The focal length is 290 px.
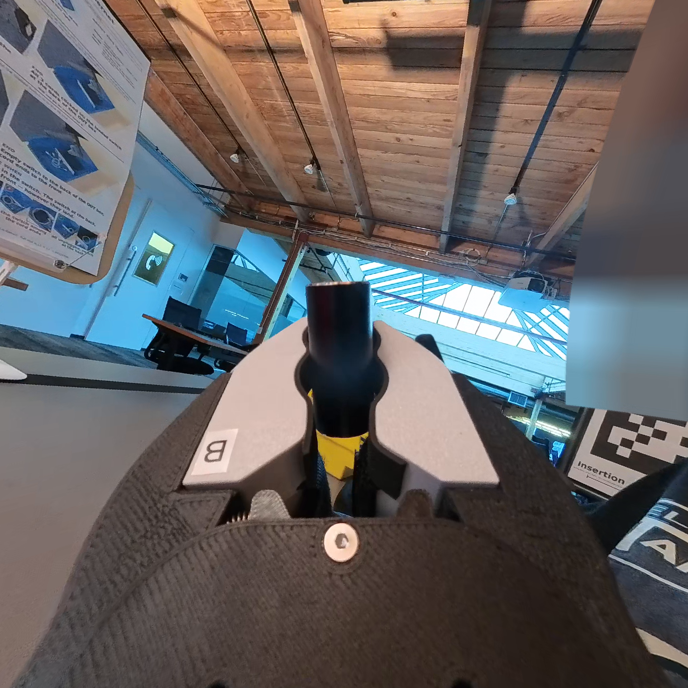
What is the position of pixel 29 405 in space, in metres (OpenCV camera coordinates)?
(-0.352, 0.069, 0.324)

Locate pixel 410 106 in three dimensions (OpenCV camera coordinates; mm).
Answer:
(634, -2248, 2737)

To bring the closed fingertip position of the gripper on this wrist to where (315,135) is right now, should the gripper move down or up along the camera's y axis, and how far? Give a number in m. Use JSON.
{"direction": "up", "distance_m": 2.529}

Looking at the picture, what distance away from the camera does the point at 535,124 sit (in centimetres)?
245.8

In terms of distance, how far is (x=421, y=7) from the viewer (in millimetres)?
2013

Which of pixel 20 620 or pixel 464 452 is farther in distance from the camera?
pixel 20 620

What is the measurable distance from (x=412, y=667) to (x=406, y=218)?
491.1cm

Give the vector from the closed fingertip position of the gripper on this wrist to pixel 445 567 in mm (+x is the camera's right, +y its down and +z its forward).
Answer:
(17, 46, -97)

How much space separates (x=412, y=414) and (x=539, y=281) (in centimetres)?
403.4

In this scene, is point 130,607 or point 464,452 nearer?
point 130,607

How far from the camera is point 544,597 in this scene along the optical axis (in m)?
0.04

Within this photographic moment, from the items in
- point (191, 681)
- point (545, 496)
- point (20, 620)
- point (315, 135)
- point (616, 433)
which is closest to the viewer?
point (191, 681)

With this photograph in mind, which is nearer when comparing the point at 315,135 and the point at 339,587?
the point at 339,587

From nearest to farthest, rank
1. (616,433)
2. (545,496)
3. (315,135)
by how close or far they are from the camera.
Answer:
(545,496), (616,433), (315,135)

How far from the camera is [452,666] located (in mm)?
38

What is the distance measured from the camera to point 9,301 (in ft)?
11.17

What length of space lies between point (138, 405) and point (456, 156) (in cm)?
325.4

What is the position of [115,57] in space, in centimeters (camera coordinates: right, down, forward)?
(-37.9, -47.6, 47.9)

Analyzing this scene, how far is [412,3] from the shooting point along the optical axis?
6.598 feet

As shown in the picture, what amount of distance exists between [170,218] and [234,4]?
320.1cm

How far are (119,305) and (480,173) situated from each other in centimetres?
536.4

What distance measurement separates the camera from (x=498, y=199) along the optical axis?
338.5cm

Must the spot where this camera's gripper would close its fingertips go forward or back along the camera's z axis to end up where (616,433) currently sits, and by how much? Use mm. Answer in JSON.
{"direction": "forward", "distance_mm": 460}

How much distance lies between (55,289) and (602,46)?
19.292ft

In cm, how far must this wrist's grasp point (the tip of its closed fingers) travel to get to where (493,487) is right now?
9.7

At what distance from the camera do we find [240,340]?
4321 millimetres

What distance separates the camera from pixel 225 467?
6.6 centimetres
